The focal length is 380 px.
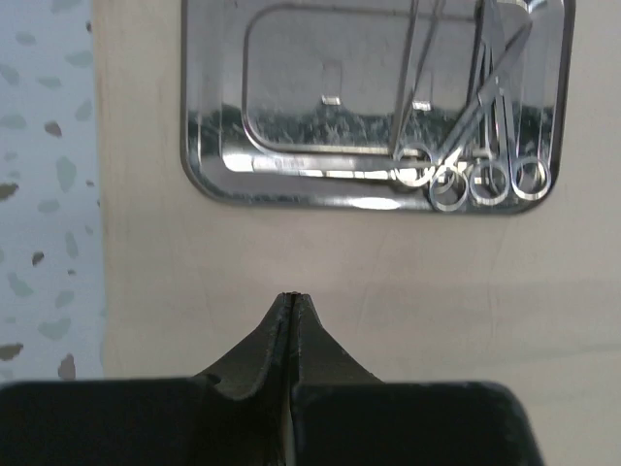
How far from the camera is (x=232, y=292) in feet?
0.839

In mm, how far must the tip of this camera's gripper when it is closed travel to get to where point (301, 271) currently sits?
108

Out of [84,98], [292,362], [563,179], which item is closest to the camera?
[292,362]

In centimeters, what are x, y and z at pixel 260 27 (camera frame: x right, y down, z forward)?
(-3.6, -13.2, 23.7)

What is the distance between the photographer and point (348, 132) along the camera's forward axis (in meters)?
0.246

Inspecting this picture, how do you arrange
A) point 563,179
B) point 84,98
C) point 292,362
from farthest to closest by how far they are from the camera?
1. point 563,179
2. point 84,98
3. point 292,362

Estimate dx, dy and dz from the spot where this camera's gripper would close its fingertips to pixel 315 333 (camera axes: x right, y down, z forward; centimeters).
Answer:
(0.8, 0.2, -4.7)

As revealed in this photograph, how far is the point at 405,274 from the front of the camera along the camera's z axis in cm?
26.0

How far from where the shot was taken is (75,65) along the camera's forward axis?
0.237 metres

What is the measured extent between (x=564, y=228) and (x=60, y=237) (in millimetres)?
343

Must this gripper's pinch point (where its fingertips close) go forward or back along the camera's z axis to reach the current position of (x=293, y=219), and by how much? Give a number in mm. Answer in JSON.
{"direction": "forward", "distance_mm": 104}

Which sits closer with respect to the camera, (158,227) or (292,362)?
(292,362)

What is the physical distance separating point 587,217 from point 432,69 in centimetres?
15.1

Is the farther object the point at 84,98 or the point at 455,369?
the point at 455,369

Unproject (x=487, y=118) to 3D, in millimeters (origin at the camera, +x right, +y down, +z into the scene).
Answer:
(113, -77, 248)

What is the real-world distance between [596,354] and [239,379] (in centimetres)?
30.3

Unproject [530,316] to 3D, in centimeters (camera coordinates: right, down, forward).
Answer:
(15.2, 5.7, 26.7)

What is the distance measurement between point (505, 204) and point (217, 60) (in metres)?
0.212

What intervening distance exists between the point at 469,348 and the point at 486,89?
0.579 feet

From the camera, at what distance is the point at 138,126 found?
0.242 m

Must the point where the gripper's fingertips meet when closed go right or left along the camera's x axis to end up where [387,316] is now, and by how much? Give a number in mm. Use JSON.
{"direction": "right", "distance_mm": 57}

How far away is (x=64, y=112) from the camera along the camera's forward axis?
9.40 inches

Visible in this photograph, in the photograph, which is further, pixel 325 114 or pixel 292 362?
pixel 325 114

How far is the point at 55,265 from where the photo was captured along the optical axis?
0.814 feet

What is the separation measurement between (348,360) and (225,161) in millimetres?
188

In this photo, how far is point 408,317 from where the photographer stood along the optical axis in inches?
10.36

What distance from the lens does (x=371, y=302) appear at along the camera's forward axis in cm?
26.1
